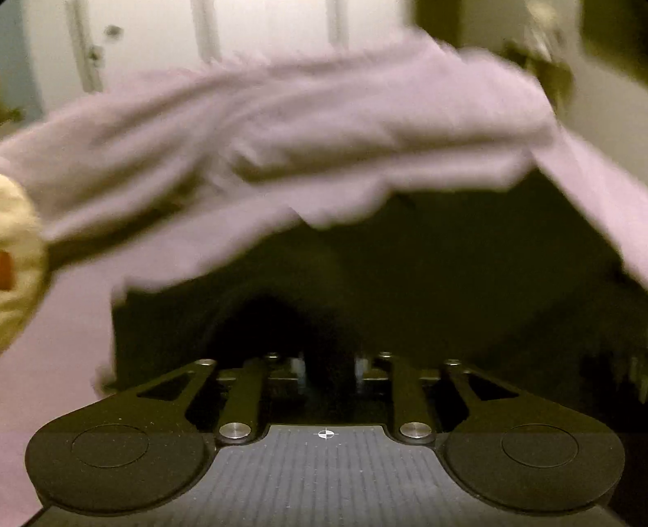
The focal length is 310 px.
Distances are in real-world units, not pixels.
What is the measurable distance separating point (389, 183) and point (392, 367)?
1.096 ft

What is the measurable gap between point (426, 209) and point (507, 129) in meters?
0.336

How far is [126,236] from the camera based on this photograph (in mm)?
381

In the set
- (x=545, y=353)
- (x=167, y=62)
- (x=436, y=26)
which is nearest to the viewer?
(x=545, y=353)

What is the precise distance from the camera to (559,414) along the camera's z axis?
0.174ft

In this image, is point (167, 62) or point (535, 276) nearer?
point (535, 276)

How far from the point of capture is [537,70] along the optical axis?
1516 millimetres

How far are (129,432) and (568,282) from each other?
348 mm

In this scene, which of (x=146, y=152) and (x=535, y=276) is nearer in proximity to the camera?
(x=535, y=276)

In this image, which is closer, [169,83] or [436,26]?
[169,83]

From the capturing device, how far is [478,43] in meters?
2.059

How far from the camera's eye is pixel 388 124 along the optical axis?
0.432 metres

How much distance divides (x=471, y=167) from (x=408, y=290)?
0.290 meters

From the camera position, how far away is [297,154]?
0.428m

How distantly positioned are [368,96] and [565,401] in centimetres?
49.1

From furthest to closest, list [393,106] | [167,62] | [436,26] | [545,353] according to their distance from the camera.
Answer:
[436,26], [167,62], [393,106], [545,353]

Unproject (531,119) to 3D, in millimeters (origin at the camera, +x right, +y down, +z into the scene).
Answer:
(429, -300, 478)

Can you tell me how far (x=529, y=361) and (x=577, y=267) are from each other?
14.4cm

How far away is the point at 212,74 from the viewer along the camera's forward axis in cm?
42.4

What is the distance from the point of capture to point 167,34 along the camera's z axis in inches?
49.38

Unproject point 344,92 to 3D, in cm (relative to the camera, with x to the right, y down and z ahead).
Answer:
(3.5, -29.9, 47.8)

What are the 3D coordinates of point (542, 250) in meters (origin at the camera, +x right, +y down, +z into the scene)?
(0.238, -0.015, 0.273)

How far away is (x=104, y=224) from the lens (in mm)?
358
